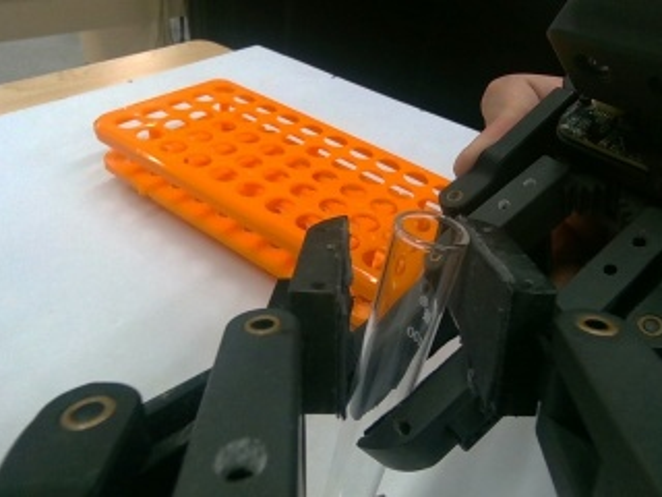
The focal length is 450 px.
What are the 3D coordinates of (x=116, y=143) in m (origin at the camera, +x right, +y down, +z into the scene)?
(-0.141, -0.069, 0.303)

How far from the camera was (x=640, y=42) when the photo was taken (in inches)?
3.46

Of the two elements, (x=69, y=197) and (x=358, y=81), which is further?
(x=358, y=81)

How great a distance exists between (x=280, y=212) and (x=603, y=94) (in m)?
0.19

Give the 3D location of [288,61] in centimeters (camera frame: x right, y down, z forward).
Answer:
(-5.3, -23.7, 57.1)

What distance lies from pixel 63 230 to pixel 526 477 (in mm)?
304

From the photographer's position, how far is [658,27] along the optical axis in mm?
86

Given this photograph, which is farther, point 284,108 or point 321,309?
point 284,108

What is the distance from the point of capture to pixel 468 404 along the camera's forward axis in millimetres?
101

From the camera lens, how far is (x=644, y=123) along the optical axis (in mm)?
111

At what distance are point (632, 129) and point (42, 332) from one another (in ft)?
0.89

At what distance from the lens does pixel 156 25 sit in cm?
168.9

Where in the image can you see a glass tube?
(404, 311)

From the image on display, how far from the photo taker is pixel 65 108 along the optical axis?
16.22 inches

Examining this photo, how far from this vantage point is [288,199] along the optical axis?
0.884ft

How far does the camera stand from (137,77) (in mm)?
527

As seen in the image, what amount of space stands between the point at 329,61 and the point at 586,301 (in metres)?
1.30

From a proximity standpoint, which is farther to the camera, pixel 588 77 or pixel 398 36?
pixel 398 36
